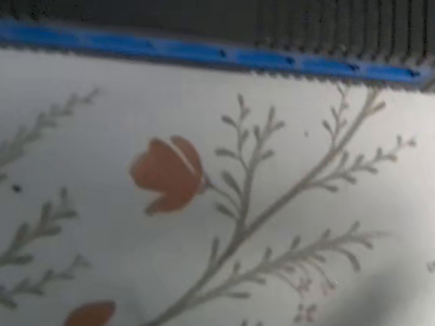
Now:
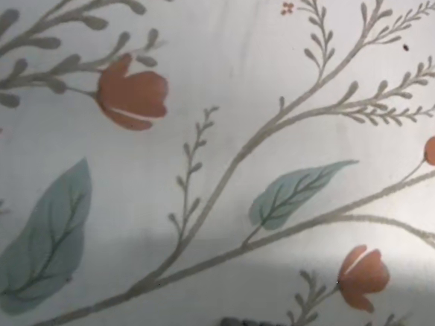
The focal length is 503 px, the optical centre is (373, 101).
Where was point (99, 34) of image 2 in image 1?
out of view
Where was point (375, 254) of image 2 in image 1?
out of view
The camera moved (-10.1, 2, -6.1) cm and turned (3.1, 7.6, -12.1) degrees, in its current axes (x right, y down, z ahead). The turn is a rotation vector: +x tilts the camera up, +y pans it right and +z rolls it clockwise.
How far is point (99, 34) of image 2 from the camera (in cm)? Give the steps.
Match in image 1: out of view, so can't triangulate
Depth ≈ 12.1 cm
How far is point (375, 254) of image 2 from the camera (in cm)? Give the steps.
Match in image 1: out of view, so can't triangulate
Depth ≈ 14.1 cm
